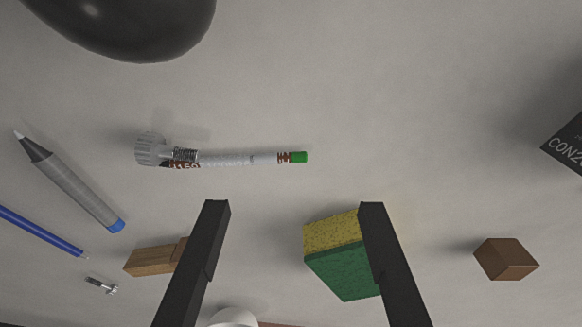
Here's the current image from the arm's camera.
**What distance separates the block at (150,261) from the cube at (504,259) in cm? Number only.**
37.6

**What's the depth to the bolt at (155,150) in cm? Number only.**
15.5

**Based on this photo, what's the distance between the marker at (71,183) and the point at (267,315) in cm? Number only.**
36.6

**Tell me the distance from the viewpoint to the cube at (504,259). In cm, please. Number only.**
23.2

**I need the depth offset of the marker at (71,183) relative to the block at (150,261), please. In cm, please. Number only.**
-6.2

